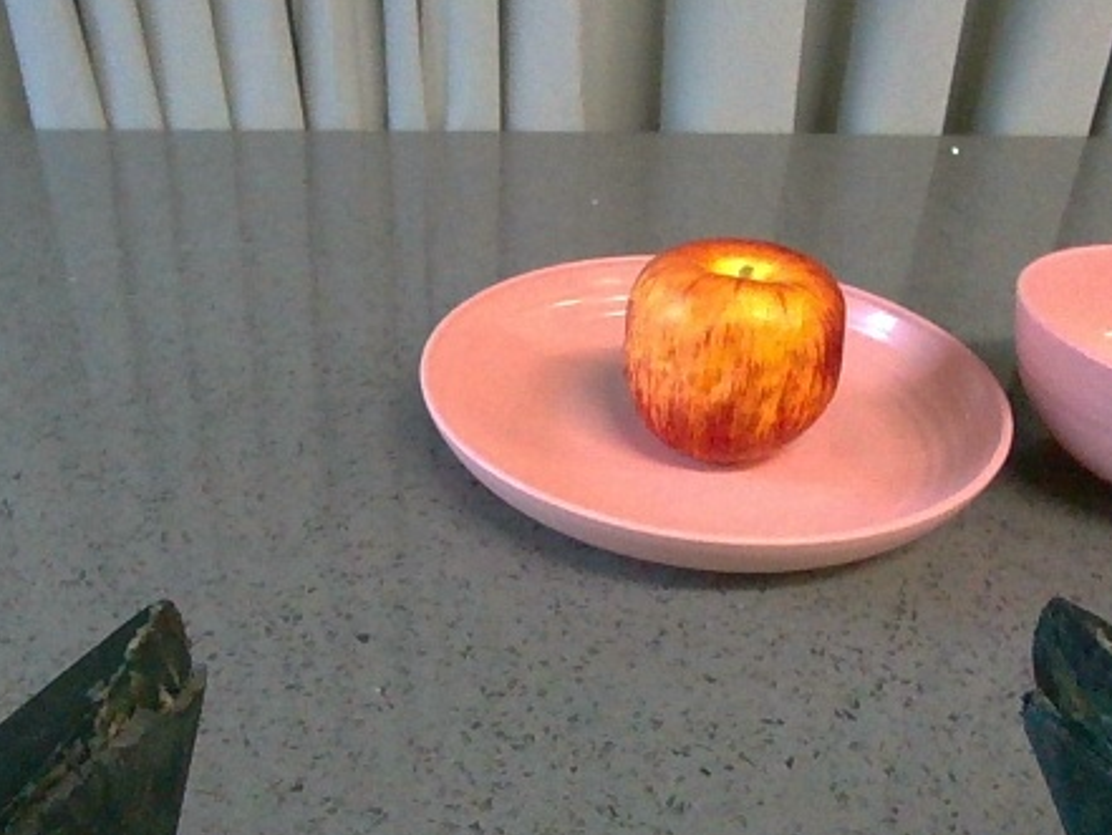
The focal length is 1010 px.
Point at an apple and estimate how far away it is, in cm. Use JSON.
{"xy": [737, 319], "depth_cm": 29.2}
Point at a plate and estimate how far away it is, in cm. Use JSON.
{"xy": [523, 387], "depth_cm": 36.9}
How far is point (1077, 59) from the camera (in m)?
0.68
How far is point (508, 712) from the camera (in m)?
0.24
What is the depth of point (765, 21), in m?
0.67
